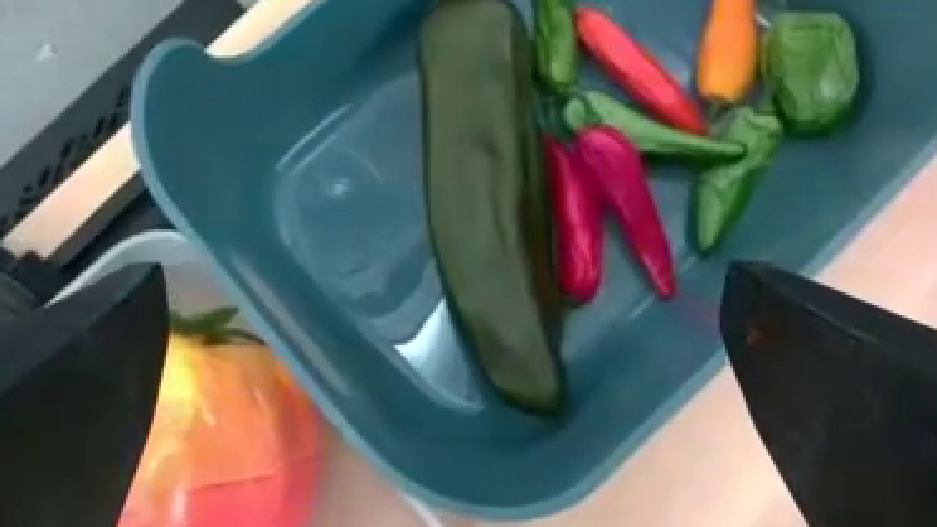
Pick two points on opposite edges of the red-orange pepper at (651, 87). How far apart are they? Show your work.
Physical size ≈ 5.4 cm
Edges: (577, 13), (696, 132)
Apparent size = √((696 − 577)² + (132 − 13)²) = 168 px
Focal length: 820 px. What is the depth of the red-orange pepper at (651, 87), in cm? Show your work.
Depth = focal length × physical size / apparent size = 820 × 5.4 / 168 = 26.4 cm
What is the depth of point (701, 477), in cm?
23.2
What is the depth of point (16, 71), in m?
1.220
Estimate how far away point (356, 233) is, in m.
0.259
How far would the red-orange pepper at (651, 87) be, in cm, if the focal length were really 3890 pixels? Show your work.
Depth = focal length × physical size / apparent size = 3890 × 5.4 / 168 = 125.0 cm
